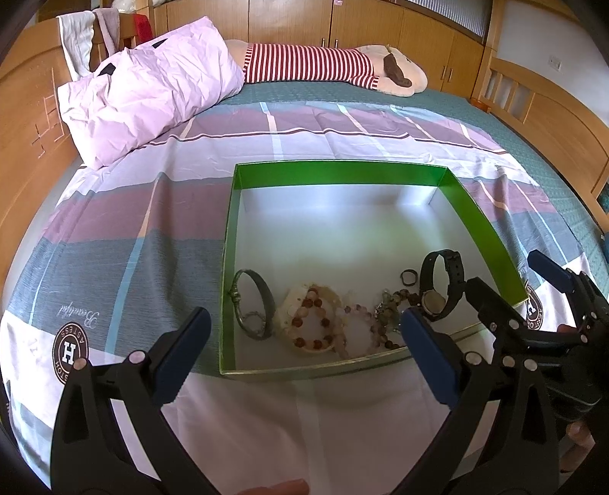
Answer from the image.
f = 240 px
Distance of the spot at pixel <332, 217> from the lens in mm? Leave out the unit.

290

Distance of the spot at pixel <290, 107> from the lens in mm? Leave out the unit.

524

Distance of the spot at pixel <427, 408> from the lens in mm? Leave out the unit.

156

Distance of the spot at pixel <500, 228> from the lens in mm? Leave out the unit.

303

Distance of the spot at pixel <296, 372> from the lens in mm? Leave out the unit.

127

Distance of the spot at pixel <166, 298> from the lens in mm? Leave out the unit.

203

Give me the depth of the spot at pixel <193, 331>. Give it in mm. Leave out the unit.

84

Give me the direct distance from the spot at pixel <296, 372> to the spot at pixel <290, 107>. Give it in mm. Leave out the unit.

586

